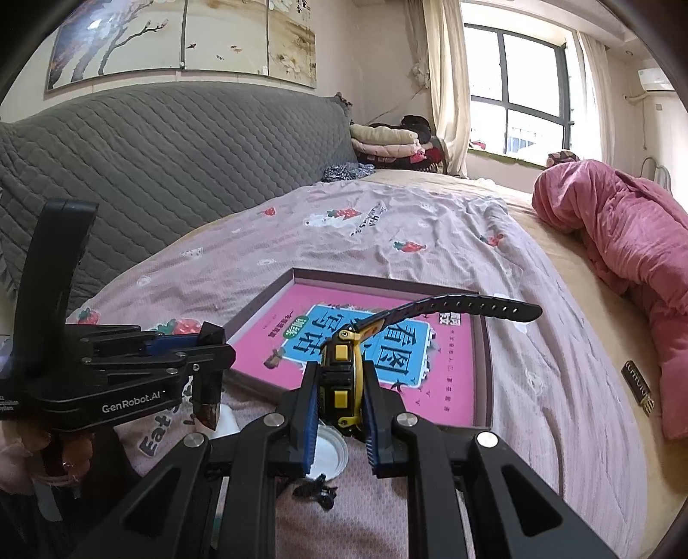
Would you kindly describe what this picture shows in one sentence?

Black grippers hold a yellow and black strap-like item over a bed, where a pink and blue board with a dark rim lies on a patterned sheet in a bedroom with a grey quilted headboard and a bright window.

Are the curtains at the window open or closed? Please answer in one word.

Open

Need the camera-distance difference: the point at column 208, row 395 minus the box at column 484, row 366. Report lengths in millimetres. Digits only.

-70

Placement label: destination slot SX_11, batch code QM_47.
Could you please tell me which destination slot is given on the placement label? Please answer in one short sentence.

The destination slot is SX_11.

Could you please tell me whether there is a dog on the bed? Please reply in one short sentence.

No, there is no dog on the bed.

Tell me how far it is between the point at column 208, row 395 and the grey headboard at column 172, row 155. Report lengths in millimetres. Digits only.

796

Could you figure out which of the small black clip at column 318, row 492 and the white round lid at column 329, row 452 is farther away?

white round lid

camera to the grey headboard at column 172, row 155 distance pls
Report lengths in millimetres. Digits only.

602

